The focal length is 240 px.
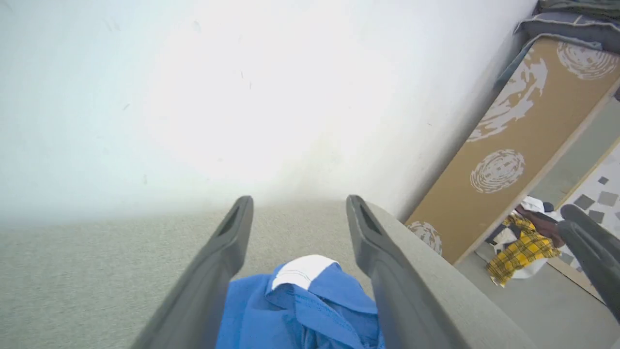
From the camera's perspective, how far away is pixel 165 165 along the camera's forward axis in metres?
0.415

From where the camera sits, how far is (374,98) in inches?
23.50

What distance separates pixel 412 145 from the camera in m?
0.828

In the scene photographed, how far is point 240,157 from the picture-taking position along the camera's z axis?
19.22 inches

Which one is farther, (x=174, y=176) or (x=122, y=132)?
(x=174, y=176)

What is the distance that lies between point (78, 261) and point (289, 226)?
284 millimetres

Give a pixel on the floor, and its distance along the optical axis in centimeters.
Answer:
(533, 301), 120.3 centimeters

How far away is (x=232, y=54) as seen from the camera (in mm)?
374

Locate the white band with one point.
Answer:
[302,271]

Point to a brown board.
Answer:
(508,146)

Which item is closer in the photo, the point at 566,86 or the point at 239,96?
the point at 239,96

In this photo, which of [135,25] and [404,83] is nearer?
[135,25]

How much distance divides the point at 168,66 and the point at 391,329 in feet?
1.317

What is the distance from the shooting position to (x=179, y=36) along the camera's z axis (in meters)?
0.325

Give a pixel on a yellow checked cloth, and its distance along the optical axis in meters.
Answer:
(523, 247), 1.141 meters

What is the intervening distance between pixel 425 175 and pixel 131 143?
101.8 centimetres

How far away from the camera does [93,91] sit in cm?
30.7

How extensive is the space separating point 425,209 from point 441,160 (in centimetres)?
22.7

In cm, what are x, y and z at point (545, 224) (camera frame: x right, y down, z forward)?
(115.1, 27.7, 111.5)

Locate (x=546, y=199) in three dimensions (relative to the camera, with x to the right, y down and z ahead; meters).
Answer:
(1.341, 0.179, 1.296)

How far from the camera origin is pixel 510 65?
857 millimetres

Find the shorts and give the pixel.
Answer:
(300, 310)
